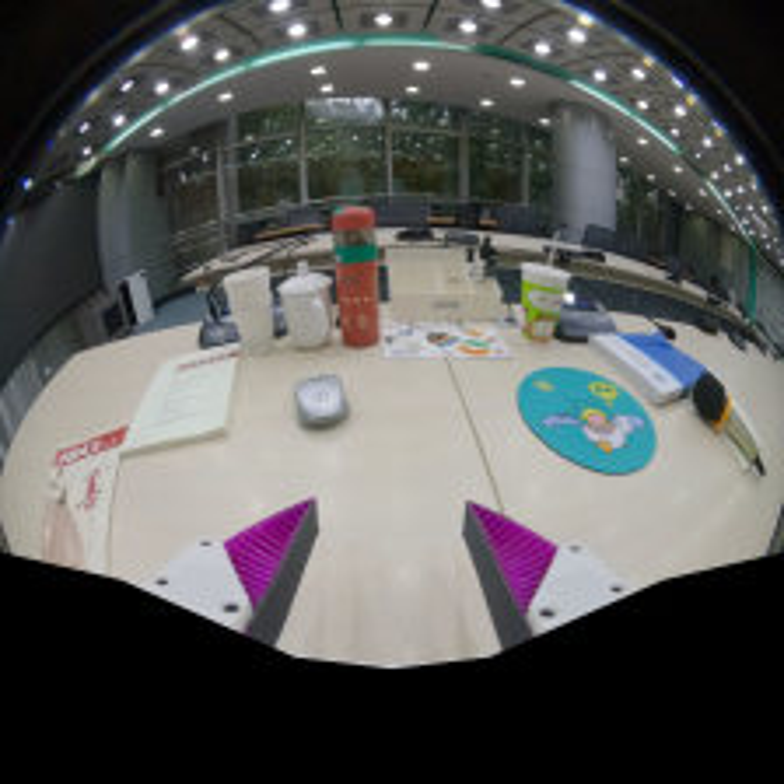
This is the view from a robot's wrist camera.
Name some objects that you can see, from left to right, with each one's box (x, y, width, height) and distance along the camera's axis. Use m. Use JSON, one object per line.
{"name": "white paper notepad", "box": [122, 346, 116, 109], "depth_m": 0.378}
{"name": "white lidded mug", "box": [224, 266, 49, 91], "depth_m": 0.427}
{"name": "white paper cup", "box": [231, 301, 42, 56], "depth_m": 0.453}
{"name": "white lidded mug", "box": [276, 262, 56, 88], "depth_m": 0.437}
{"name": "gray computer mouse", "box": [294, 374, 52, 53], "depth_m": 0.338}
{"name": "red thermos bottle", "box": [332, 206, 50, 140], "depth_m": 0.393}
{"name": "sticker sheet", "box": [382, 322, 132, 38], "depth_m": 0.514}
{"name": "beige storage box", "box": [385, 248, 119, 74], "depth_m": 0.595}
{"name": "round teal mouse pad", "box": [518, 368, 140, 108], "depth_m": 0.335}
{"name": "green and white cup", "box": [522, 262, 48, 81], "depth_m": 0.430}

